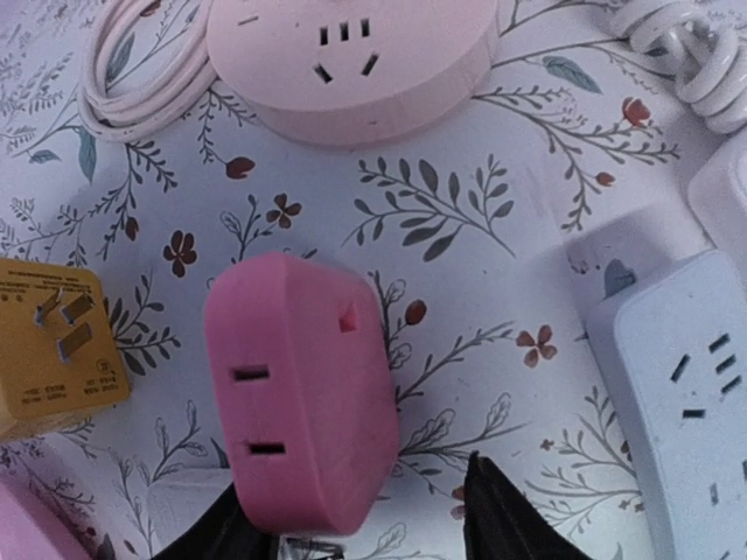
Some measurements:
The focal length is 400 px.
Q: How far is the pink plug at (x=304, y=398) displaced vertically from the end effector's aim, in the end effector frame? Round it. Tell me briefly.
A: A correction of 4cm up.
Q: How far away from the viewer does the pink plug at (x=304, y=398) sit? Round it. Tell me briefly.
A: That's 6cm.
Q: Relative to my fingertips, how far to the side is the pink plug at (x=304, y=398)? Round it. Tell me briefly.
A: Should be 1cm to the left.
